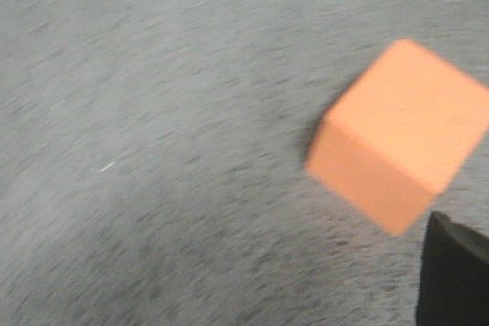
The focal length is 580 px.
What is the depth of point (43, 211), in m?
0.32
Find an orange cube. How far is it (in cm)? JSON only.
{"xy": [398, 136], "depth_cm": 26.3}
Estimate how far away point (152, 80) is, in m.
0.35
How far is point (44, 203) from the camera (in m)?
0.32
